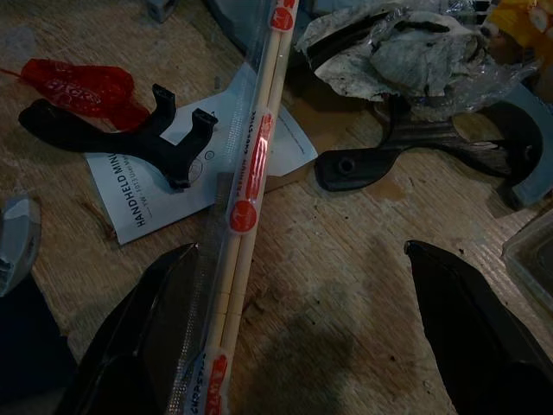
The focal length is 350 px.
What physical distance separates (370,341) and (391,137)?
8.9 cm

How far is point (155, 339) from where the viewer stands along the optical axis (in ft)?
0.235

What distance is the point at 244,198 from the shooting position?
118 mm

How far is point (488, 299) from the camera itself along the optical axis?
0.250 ft

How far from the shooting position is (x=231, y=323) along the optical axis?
0.109 m

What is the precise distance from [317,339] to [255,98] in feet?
0.301

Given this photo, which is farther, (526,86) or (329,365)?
(526,86)

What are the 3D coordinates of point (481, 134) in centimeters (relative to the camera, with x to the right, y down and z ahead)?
(10.1, -3.4, 17.2)

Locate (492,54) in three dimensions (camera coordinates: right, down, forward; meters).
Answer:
(0.111, -0.076, 0.180)

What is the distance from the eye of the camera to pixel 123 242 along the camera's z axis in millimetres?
139

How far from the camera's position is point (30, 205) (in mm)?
136

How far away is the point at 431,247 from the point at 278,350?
2.53 inches

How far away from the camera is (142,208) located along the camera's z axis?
146 millimetres

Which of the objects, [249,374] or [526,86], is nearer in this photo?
[249,374]

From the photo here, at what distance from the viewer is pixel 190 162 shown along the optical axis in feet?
0.501

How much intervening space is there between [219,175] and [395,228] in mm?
79

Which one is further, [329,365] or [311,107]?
[311,107]

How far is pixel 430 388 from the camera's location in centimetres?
12.3

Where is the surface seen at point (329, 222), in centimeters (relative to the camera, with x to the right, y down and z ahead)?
(2.3, 0.8, 14.9)

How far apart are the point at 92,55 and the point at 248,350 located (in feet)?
0.538

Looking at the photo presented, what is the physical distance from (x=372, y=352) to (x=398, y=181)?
0.074 m
